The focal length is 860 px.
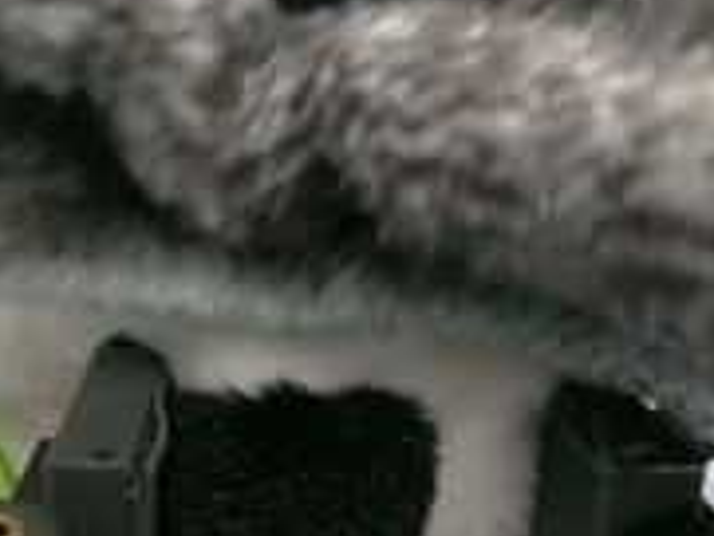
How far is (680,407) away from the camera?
83mm

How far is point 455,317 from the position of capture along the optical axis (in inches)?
4.03

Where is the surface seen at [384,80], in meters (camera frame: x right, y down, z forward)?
(0.002, -0.019, 0.089)

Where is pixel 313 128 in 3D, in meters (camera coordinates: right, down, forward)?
(-0.005, -0.014, 0.091)

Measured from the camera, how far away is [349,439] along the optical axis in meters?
0.093

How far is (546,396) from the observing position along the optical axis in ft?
0.303

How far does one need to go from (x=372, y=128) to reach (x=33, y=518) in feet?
0.163

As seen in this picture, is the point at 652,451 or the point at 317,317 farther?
the point at 317,317

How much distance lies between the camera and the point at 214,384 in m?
0.093

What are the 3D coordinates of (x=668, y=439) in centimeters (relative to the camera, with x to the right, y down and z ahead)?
(2.8, 1.6, 8.1)

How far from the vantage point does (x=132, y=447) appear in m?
0.073

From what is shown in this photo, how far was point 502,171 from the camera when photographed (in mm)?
85

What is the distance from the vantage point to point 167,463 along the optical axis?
88 millimetres

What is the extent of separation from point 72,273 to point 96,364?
0.013 metres

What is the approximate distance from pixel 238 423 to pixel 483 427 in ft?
0.087

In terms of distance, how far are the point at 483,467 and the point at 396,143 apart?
0.118 feet

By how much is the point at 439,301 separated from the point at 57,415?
51 millimetres

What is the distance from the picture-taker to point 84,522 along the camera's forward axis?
0.071 metres

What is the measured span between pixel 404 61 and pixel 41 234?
44 millimetres

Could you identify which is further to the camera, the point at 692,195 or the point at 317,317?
the point at 317,317
